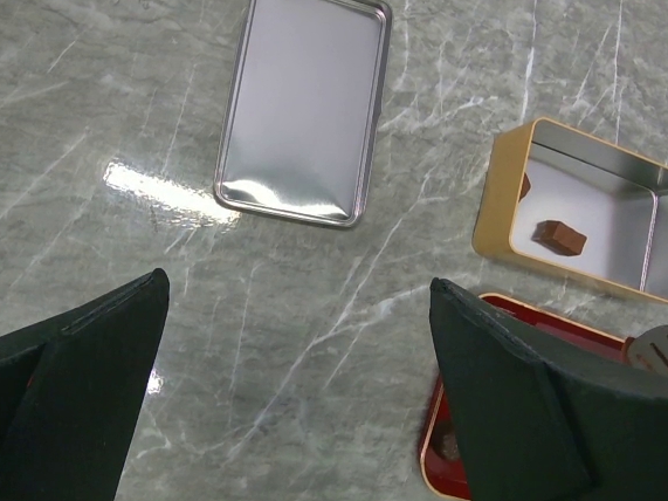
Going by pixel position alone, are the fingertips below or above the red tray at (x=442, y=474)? The fingertips appear above the red tray at (x=442, y=474) in the photo.
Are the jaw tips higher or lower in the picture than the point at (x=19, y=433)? The jaw tips are higher in the picture.
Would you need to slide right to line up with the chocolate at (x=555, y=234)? yes
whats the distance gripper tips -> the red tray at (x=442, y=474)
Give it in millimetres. Estimated at 311 mm.
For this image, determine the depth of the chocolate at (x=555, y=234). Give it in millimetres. It's about 400 mm away.
